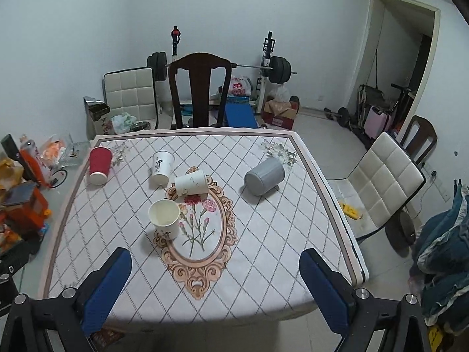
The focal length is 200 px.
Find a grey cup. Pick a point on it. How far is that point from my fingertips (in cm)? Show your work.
Where the fingertips would meet: at (216, 247), depth ≈ 12.9 cm
Grey cup: at (262, 177), depth ≈ 55.1 cm
Forward = object depth - fingertip depth = 55.1 - 12.9 = 42.2 cm
Right of the fingertips ≈ 13.2 cm
Down from the fingertips ≈ -7.4 cm
Total distance = √(forward² + right² + down²) = √(42.2² + 13.2² + (-7.4)²) = 44.8 cm
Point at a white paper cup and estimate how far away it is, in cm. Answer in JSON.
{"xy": [164, 213], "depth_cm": 45.3}
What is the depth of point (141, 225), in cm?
51.8
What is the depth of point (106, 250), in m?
0.46
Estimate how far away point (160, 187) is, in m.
0.61
